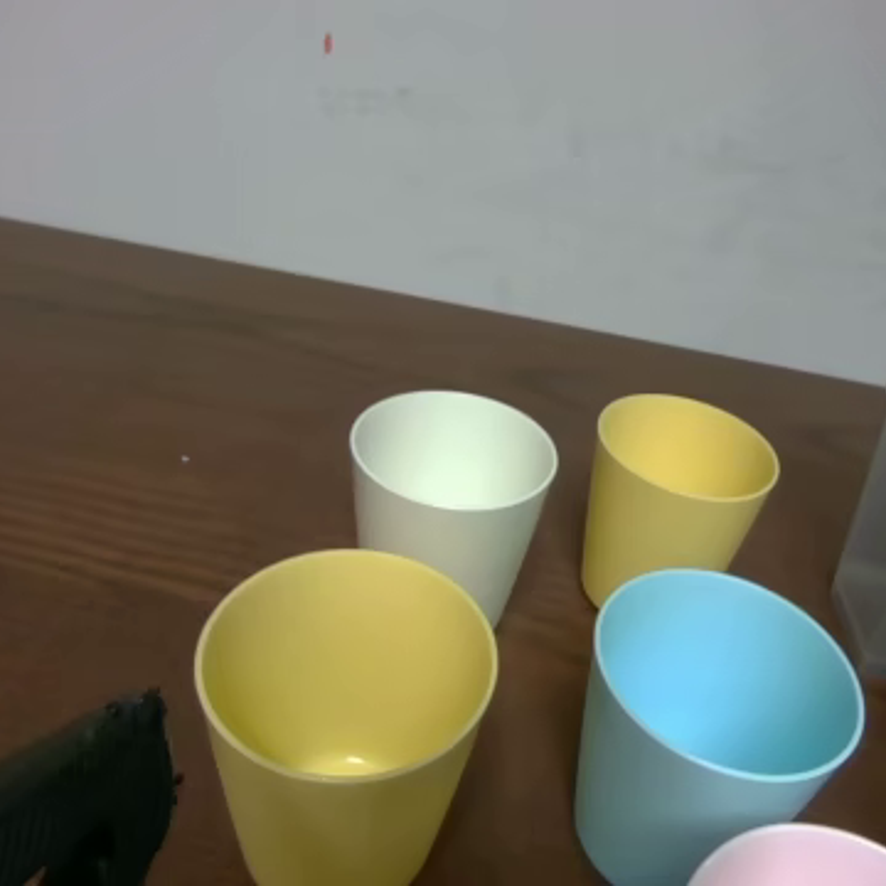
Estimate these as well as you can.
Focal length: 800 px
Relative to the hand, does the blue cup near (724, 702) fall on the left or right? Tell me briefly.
The blue cup near (724, 702) lies to the gripper's right.
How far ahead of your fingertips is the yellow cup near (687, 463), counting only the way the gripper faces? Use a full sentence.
To be level with the yellow cup near (687, 463), the gripper must still advance 24.7 cm.
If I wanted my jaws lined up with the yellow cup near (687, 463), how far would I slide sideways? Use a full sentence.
The arm's lateral step to align the jaws with the yellow cup near (687, 463) is 6.8 cm right.
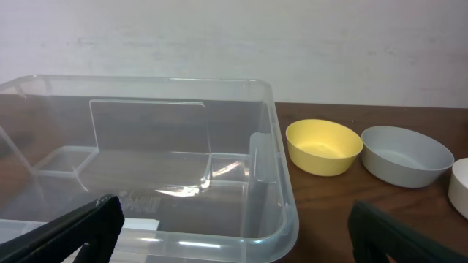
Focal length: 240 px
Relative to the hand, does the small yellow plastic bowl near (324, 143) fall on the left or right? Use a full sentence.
The small yellow plastic bowl near (324, 143) lies to the gripper's right.
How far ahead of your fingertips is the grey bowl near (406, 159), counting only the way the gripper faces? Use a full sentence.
To be level with the grey bowl near (406, 159), the gripper must still advance 27.5 cm.
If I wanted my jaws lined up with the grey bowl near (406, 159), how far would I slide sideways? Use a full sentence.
The arm's lateral step to align the jaws with the grey bowl near (406, 159) is 29.7 cm right.
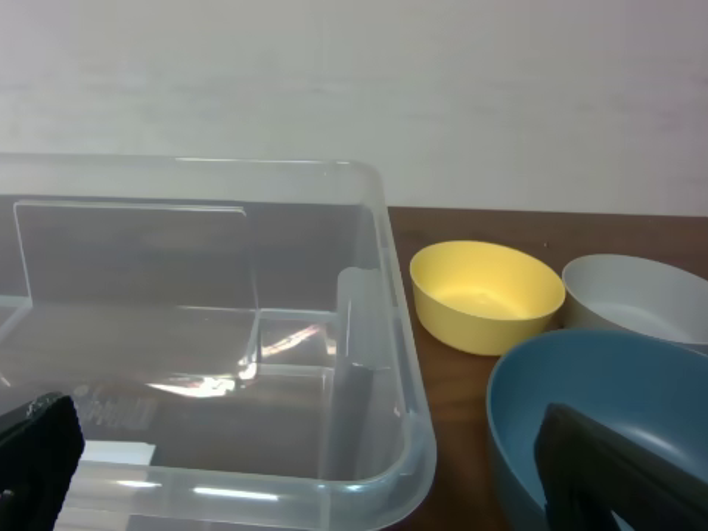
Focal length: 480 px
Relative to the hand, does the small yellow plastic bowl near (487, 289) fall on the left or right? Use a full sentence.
The small yellow plastic bowl near (487, 289) lies to the gripper's right.
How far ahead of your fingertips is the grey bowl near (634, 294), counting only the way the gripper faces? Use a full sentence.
To be level with the grey bowl near (634, 294), the gripper must still advance 30.9 cm.
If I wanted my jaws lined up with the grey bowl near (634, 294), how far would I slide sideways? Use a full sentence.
The arm's lateral step to align the jaws with the grey bowl near (634, 294) is 29.9 cm right.
